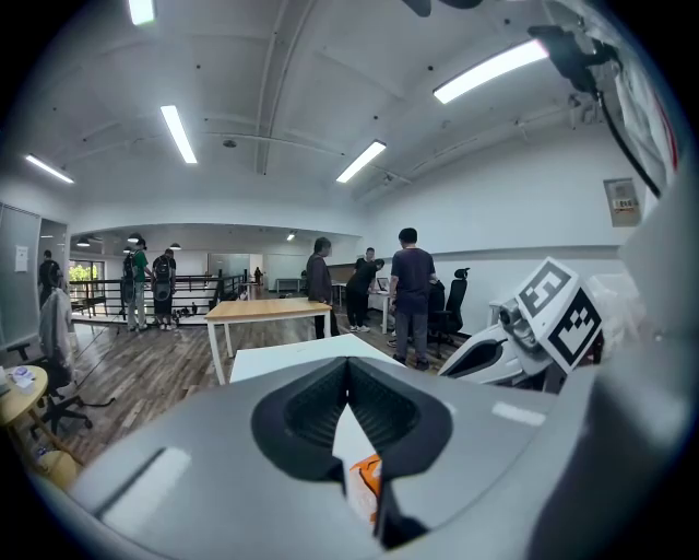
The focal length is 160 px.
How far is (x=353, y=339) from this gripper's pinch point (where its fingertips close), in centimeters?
72.8

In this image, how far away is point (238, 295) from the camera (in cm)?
389.6

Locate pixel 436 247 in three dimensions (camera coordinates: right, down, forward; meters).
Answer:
(1.492, -0.497, 2.493)

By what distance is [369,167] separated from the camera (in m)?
2.756

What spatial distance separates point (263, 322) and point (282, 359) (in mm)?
2785

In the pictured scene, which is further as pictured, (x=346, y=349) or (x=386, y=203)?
(x=386, y=203)

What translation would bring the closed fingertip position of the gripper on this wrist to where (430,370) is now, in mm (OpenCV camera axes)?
(903, 937, 1406)

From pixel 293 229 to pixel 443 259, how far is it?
2869 millimetres

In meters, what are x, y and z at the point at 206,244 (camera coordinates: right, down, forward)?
(-3.860, -0.930, 3.751)

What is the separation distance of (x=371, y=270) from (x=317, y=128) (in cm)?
236.3

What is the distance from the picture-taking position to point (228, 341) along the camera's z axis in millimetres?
1612

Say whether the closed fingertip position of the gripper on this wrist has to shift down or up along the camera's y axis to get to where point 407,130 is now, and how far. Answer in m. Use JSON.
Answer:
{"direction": "up", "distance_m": 2.146}

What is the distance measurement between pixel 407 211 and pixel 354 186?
138.6cm

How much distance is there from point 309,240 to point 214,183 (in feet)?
9.231

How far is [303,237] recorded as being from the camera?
4.612 meters

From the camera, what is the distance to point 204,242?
12.189ft

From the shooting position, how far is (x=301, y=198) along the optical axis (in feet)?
10.437

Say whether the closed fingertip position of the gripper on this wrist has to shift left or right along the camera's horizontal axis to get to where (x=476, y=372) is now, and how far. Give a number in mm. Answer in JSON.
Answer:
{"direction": "right", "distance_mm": 125}

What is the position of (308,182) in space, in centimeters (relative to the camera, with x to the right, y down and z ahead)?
(-80.0, -206.5, 321.9)

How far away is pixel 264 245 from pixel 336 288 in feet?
7.930

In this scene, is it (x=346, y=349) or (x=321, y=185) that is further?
(x=321, y=185)

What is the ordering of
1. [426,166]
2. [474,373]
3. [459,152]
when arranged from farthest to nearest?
1. [426,166]
2. [459,152]
3. [474,373]

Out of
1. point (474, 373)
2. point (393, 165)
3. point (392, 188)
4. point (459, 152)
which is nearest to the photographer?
point (474, 373)

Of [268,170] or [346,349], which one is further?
[268,170]

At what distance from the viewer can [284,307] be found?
1522mm

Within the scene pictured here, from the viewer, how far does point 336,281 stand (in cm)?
496.0

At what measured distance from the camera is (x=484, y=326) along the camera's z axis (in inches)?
75.03
